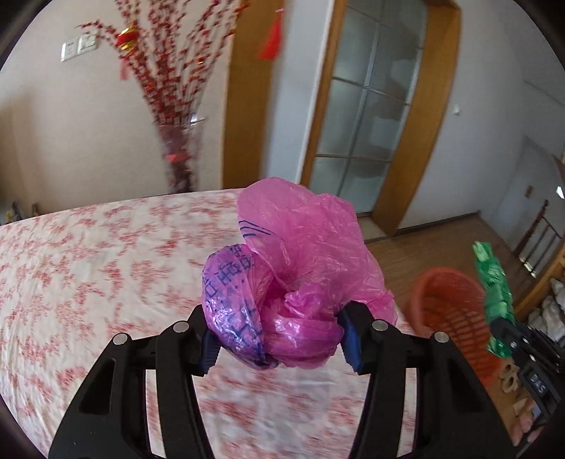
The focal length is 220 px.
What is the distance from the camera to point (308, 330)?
0.245 feet

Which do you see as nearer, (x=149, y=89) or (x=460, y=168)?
(x=149, y=89)

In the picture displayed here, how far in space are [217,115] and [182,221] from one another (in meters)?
0.530

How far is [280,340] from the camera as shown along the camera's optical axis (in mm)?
75

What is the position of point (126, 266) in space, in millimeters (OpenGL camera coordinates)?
(-229, -55, -259)

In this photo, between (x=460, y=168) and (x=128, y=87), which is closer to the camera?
(x=128, y=87)

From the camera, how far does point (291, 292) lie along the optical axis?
0.092 meters

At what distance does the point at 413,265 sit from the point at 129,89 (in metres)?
2.016

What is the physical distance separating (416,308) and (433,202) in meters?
1.923

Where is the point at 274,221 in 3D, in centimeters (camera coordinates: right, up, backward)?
(-0.4, 0.4, -11.4)

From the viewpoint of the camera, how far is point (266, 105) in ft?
2.378

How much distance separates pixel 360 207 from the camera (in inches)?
71.14

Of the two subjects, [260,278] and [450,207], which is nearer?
[260,278]

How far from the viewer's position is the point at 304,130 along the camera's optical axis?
2.837ft

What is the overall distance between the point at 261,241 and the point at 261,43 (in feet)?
2.623

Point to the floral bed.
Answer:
(88, 282)

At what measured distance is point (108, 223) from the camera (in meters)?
0.317

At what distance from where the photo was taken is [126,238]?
0.301 meters
